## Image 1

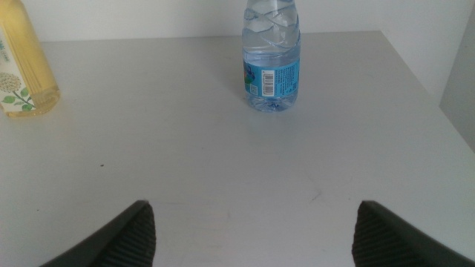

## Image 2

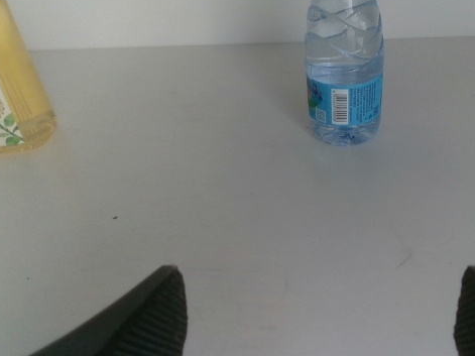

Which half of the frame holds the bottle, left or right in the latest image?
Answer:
left
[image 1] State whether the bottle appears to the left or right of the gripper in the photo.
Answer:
left
